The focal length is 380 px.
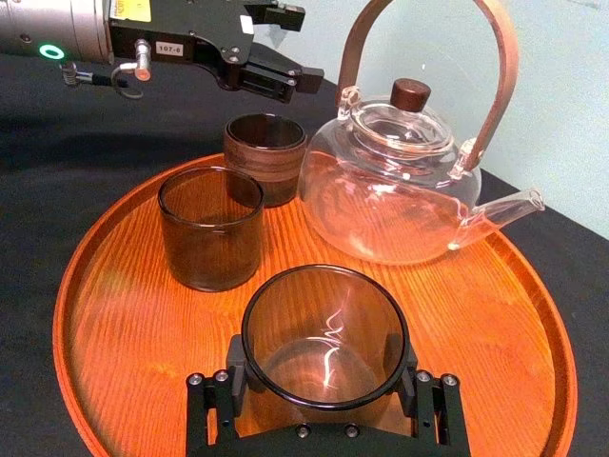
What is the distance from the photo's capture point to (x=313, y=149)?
0.958ft

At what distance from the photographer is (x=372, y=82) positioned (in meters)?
0.563

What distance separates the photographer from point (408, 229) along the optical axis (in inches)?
10.53

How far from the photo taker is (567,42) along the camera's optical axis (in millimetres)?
356

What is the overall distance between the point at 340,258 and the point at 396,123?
109mm

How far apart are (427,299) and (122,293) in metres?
0.210

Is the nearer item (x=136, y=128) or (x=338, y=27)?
(x=136, y=128)

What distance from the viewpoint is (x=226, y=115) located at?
0.478m

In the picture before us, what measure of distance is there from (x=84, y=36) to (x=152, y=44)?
0.136 feet

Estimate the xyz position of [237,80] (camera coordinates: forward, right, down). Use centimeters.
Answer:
(27.2, -5.0, -11.2)

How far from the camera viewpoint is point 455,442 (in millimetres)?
133

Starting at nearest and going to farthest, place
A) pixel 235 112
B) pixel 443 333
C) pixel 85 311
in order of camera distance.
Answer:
pixel 85 311, pixel 443 333, pixel 235 112

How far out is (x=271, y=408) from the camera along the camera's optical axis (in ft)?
0.500

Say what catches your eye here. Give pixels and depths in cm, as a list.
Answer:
- tray [125, 315]: 22.9 cm

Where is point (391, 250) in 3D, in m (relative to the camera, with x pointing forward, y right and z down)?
(0.277, 0.063, 0.012)

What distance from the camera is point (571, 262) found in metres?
0.333

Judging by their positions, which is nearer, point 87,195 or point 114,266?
point 114,266

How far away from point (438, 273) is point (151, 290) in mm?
211
